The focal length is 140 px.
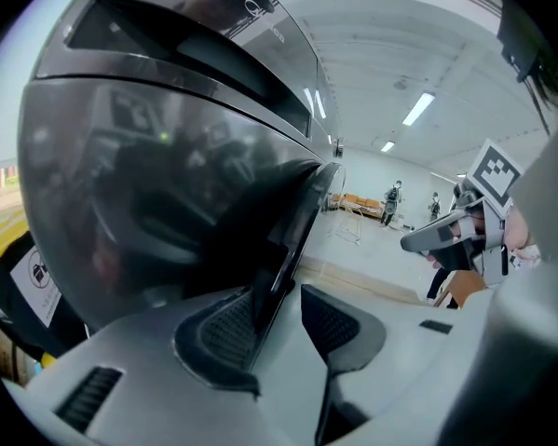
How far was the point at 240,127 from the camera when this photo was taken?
0.069 m

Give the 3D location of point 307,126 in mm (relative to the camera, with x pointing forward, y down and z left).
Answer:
(137, -109, -33)

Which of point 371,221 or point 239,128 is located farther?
point 371,221

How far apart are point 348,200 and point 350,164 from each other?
1498mm

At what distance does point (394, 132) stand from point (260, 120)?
478.7 centimetres

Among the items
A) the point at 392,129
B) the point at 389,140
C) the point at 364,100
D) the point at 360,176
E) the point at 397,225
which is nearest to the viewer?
the point at 364,100

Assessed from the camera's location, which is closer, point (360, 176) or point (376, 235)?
point (376, 235)

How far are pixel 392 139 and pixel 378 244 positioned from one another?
10.850 feet

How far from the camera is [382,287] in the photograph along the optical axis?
112.5 centimetres

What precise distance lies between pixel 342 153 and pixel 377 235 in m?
3.664

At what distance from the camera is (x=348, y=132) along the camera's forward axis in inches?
154.27

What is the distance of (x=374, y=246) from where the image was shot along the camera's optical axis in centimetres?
244.8

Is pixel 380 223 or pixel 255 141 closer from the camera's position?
pixel 255 141

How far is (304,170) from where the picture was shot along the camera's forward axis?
0.155m

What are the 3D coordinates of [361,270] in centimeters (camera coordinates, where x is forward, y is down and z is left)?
(161.7, 61.7, -106.7)

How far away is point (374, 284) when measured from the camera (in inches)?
46.17

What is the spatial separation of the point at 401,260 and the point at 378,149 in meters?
4.546

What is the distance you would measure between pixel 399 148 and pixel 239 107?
5824mm

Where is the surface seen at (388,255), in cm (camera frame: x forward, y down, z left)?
(213.0, 59.6, -197.3)

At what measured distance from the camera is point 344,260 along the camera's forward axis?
72.05 inches

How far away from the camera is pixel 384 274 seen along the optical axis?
157.7 centimetres

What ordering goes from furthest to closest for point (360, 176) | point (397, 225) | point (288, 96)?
point (360, 176), point (397, 225), point (288, 96)

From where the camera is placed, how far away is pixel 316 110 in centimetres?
14.3
